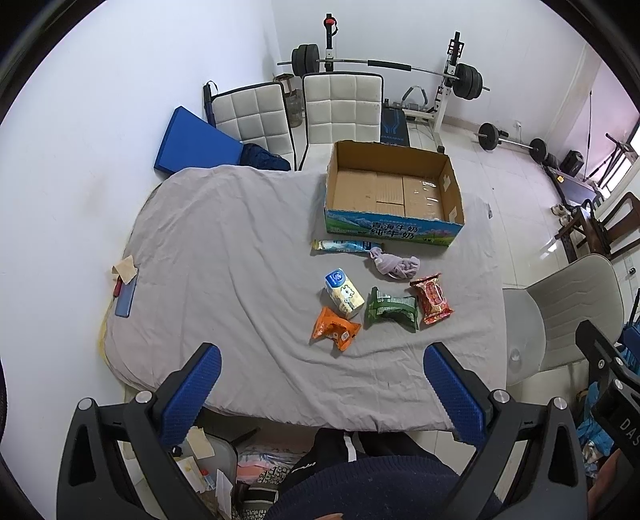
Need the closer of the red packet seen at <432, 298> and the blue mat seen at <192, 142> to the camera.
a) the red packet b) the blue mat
a
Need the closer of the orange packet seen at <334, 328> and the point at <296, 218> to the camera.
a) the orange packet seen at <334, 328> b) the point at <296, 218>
a
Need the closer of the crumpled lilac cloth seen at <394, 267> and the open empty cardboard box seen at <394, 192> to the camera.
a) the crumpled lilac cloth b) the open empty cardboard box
a
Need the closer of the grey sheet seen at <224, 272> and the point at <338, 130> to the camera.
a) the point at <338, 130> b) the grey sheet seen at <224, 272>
b
